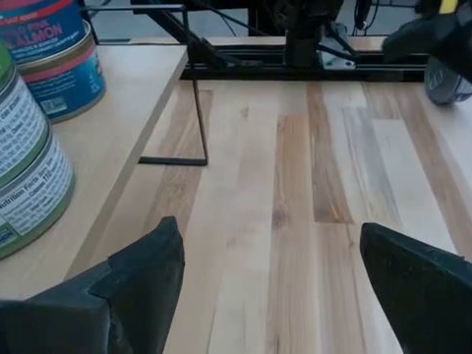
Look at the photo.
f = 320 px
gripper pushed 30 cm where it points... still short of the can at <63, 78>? No
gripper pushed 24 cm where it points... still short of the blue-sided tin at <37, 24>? No
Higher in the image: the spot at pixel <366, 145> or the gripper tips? The spot at pixel <366, 145>
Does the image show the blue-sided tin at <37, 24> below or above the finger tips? Above
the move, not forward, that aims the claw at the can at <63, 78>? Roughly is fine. Left: 13 cm, then up: 4 cm
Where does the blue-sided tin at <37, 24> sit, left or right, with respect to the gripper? Left
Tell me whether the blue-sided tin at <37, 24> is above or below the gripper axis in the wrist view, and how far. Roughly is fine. Up: 7 cm
